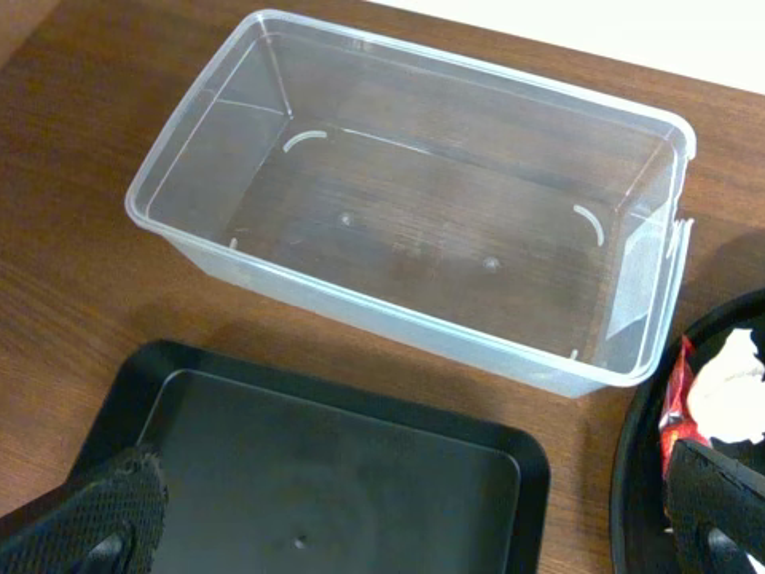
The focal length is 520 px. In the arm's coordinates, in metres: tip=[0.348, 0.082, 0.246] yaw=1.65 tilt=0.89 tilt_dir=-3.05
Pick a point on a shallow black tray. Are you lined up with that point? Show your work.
Shallow black tray: pixel (333, 479)
Going straight down, the gripper lands at: (417, 511)
Gap right in the picture ~ -0.054 m
Gap up in the picture ~ 0.018 m
Picture right, in the arm's axes = (cos(yaw), sin(yaw)) = (cos(1.65), sin(1.65)) = (-0.079, 0.997)
Picture up, in the arm's axes = (-sin(yaw), cos(yaw)) = (-0.997, -0.079)
Move = gap right * picture right + gap up * picture up = -0.054 * (-0.079, 0.997) + 0.018 * (-0.997, -0.079) = (-0.014, -0.055) m
New position = tip + move = (0.348, 0.082) + (-0.014, -0.055) = (0.334, 0.027) m
Distance to move = sqrt((-0.014)**2 + (-0.055)**2) = 0.057 m
Lined up (within 0.02 m)? 0.057 >= 0.02, so no
